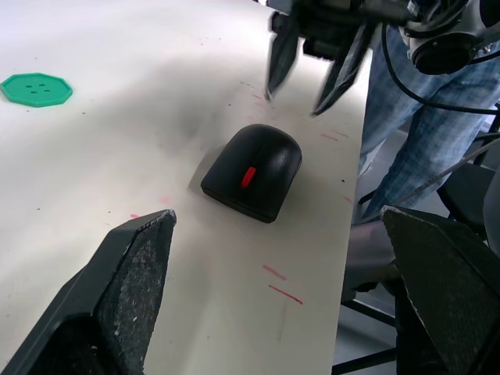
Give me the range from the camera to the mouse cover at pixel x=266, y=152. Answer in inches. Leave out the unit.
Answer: 9.7
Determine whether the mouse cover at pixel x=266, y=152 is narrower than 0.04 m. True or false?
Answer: False
